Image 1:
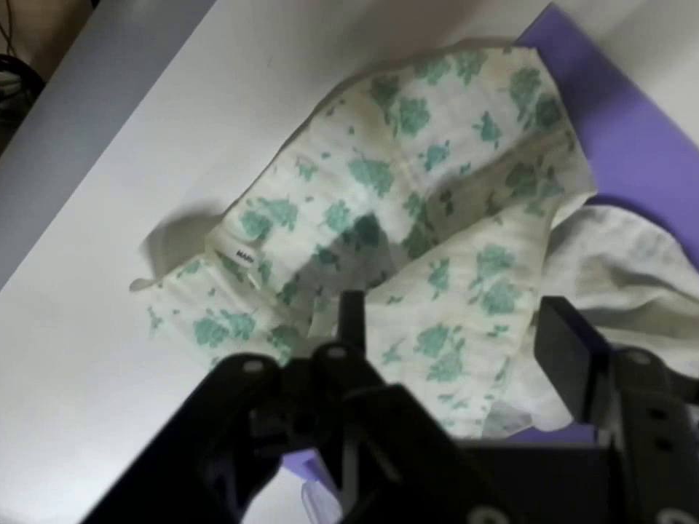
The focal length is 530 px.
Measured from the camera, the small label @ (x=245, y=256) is 9.3 inches away.
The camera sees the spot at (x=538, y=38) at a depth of 7.6 inches.
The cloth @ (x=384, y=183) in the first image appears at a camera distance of 8.1 inches.
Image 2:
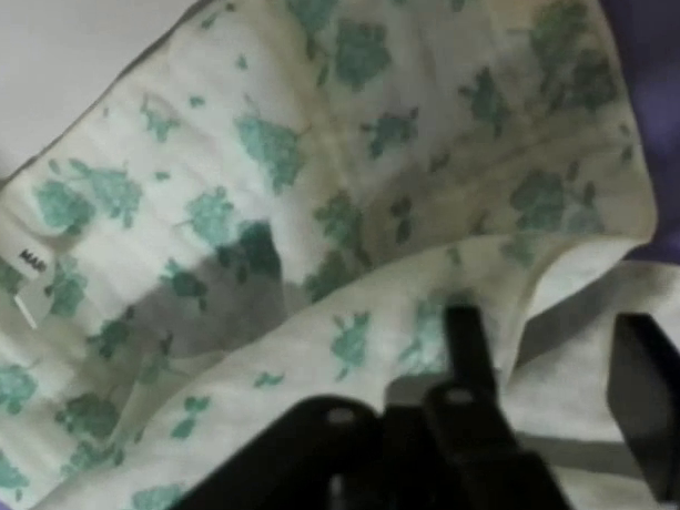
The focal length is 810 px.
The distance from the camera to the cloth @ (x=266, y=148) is 6.9 inches.
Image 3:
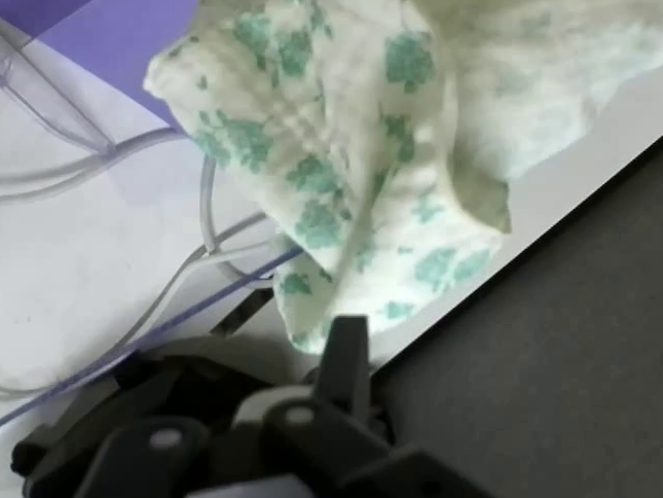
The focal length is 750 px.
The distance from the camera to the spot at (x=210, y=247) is 27.8 inches.
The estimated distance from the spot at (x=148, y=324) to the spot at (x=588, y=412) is 16.4 inches.
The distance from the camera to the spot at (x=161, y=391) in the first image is 11.5 inches.
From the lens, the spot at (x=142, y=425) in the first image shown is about 12.0 inches away.
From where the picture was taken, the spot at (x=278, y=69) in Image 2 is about 6.7 inches away.
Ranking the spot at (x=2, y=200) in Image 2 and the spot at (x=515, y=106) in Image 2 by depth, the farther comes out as the spot at (x=2, y=200) in Image 2.
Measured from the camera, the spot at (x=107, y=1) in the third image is 22.8 inches away.
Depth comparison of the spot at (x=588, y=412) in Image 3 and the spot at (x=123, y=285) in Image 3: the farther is the spot at (x=123, y=285) in Image 3.
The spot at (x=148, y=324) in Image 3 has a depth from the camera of 29.5 inches.
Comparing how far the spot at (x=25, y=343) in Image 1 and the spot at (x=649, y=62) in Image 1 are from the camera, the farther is the spot at (x=25, y=343) in Image 1.
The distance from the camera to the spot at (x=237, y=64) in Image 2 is 6.9 inches.
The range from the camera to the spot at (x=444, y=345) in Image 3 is 30.5 inches.
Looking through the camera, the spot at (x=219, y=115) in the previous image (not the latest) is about 7.3 inches away.
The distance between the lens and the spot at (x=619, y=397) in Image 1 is 3.9 inches.
